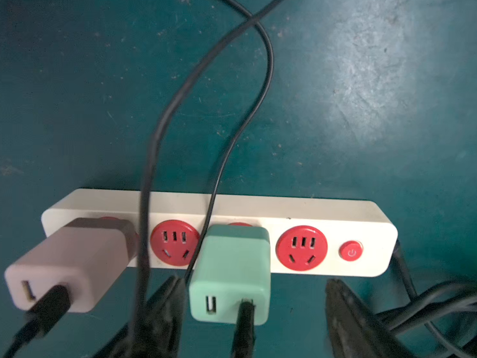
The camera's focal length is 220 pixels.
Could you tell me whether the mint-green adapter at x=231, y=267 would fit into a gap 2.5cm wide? no
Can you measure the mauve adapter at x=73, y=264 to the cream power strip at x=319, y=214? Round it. 14cm
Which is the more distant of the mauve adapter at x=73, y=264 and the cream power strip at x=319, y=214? the cream power strip
